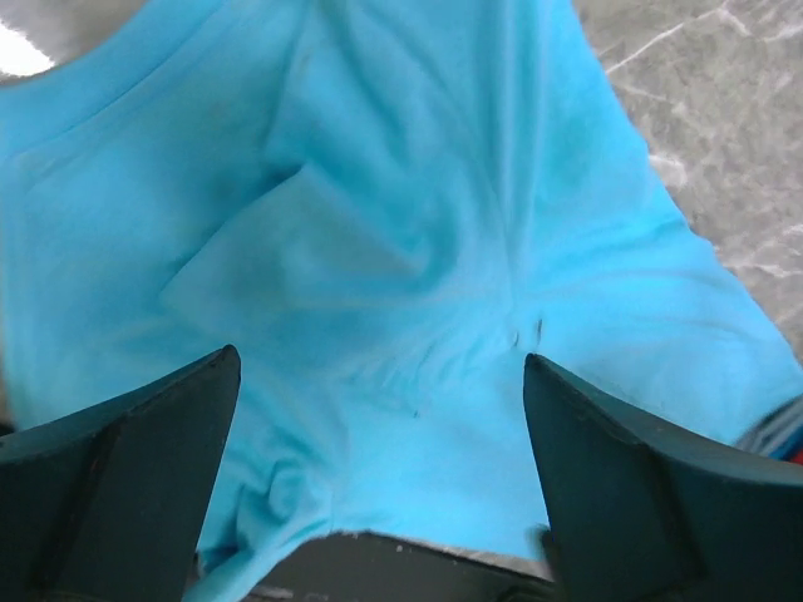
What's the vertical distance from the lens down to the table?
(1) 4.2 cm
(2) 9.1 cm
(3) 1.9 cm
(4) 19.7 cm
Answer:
4
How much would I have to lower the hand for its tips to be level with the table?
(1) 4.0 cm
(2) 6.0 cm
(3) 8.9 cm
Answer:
3
